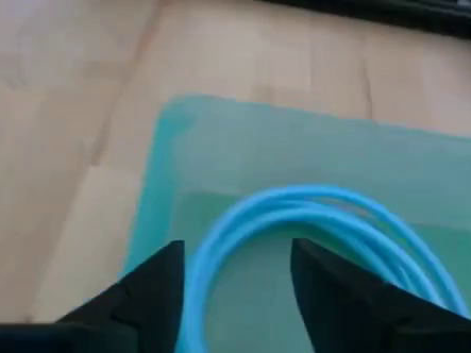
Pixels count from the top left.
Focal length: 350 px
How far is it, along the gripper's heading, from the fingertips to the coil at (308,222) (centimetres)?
7.7 centimetres forward.
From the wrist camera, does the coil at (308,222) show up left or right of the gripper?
Right.
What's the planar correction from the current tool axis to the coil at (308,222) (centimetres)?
4.8 centimetres right, 2.7 centimetres down.
